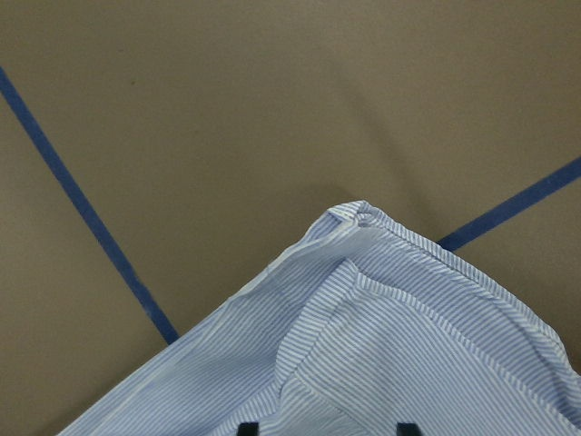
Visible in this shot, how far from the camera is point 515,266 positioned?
236mm

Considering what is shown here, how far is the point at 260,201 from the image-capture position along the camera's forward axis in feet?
0.832

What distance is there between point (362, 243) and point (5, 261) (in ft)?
0.781

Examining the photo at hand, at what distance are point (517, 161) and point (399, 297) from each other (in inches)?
3.95

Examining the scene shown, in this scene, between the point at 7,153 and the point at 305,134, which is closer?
the point at 305,134

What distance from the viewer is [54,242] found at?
0.276 meters

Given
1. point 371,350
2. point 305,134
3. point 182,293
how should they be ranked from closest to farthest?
point 371,350 → point 305,134 → point 182,293

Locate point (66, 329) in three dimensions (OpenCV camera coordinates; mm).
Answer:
(-150, 75, 280)

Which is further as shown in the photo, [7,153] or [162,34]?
[7,153]

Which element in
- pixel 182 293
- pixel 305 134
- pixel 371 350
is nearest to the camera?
pixel 371 350

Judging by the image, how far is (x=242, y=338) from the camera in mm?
250

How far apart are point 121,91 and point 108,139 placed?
0.102ft

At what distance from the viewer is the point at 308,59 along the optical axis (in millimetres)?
243

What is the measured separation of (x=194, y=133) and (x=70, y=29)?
104 mm

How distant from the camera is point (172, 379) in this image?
263mm

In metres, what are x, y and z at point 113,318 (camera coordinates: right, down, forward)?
(-0.117, 0.067, 0.275)

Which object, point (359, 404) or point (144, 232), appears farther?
point (144, 232)

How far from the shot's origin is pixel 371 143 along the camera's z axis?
0.792 ft

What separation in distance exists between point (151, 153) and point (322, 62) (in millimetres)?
118

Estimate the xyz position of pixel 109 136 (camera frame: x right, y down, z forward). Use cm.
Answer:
(-11.5, -5.0, 26.5)

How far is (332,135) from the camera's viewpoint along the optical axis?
0.801 feet

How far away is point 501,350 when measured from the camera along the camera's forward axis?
223 millimetres
